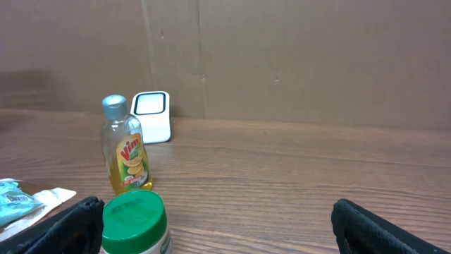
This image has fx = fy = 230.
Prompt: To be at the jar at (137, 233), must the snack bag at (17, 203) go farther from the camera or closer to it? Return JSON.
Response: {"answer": "closer"}

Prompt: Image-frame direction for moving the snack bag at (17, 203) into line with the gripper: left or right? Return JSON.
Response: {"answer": "right"}

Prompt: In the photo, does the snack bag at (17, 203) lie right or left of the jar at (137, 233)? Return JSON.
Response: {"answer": "left"}

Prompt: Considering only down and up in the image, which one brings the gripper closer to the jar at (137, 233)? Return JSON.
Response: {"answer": "down"}

